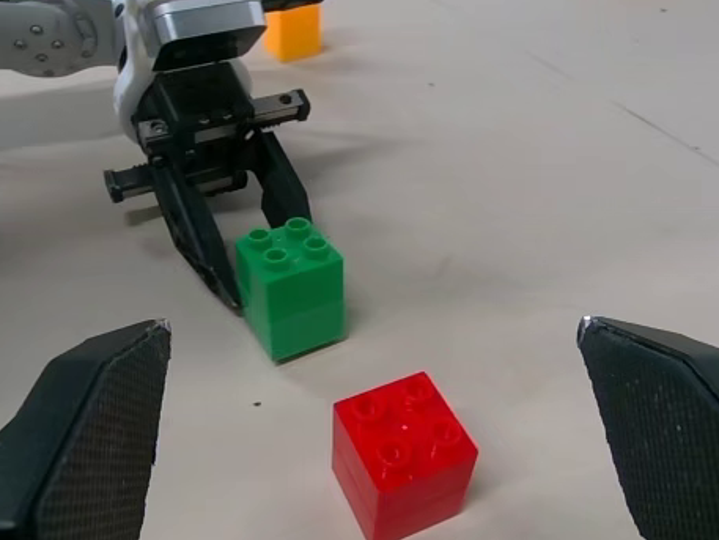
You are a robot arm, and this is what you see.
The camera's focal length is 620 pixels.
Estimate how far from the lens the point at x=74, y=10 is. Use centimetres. 27.1 cm.
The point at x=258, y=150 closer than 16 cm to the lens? No.
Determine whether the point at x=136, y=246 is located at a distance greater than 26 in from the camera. No.
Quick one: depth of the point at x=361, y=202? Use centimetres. 29.8 cm.
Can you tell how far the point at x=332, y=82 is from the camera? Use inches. 15.3 in.
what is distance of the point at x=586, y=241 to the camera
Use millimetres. 280 mm.
